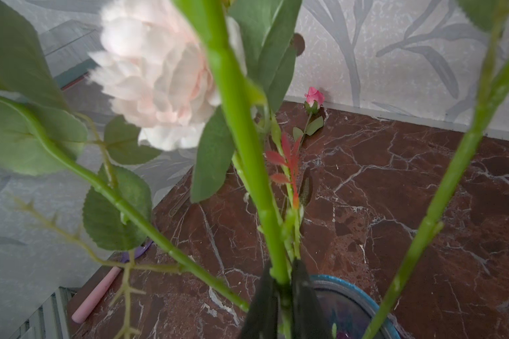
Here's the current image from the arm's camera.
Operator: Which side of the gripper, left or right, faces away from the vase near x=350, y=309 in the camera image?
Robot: Left.
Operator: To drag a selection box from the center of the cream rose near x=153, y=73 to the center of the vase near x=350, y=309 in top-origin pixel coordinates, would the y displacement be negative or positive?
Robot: Positive.
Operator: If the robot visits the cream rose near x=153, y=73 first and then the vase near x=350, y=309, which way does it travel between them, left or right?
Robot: Right.
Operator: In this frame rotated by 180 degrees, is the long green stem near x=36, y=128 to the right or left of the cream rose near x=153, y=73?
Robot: Right.
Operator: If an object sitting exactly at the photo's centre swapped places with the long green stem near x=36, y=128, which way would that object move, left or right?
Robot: Left.
